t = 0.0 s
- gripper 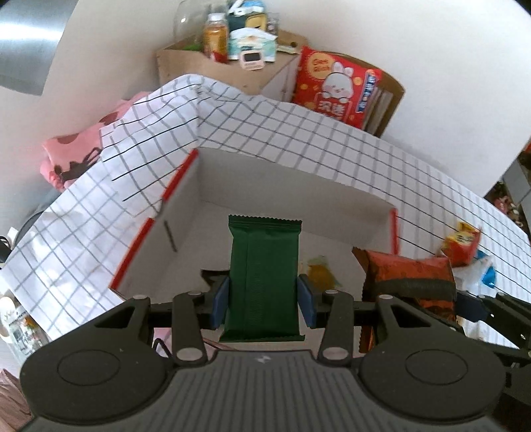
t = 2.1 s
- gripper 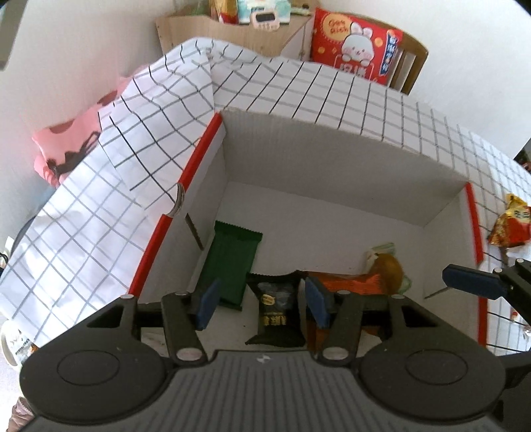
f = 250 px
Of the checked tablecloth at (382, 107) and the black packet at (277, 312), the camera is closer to the black packet.
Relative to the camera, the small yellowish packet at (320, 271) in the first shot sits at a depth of 32 centimetres.
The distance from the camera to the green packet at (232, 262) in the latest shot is 25 centimetres.
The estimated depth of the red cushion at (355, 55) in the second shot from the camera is 74 centimetres.
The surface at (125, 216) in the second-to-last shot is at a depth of 36 centimetres.
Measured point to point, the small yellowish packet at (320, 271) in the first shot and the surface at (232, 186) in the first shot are 17 centimetres apart.
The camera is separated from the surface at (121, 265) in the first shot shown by 21 centimetres.
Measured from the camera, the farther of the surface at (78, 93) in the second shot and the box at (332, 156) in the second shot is the surface at (78, 93) in the second shot.
